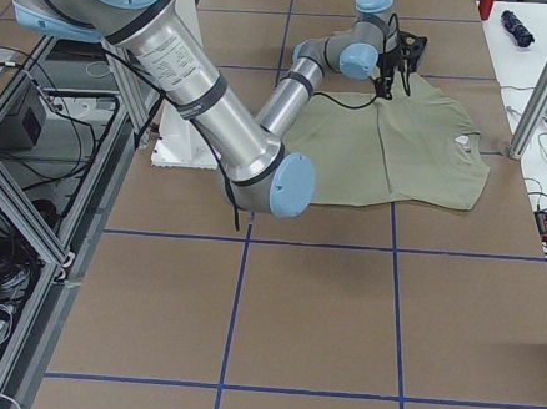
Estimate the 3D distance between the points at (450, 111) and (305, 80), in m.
0.73
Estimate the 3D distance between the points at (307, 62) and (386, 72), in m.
0.25
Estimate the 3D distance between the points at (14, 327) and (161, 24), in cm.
169.9
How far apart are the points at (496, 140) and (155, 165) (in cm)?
108.2
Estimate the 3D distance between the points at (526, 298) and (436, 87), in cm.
85.9
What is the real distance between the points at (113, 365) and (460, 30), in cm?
177.6
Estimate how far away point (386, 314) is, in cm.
112.5
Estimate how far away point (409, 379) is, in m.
1.03
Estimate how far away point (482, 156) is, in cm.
144.5
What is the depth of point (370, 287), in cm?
116.9
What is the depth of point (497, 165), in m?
1.42
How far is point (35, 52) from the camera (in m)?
1.84
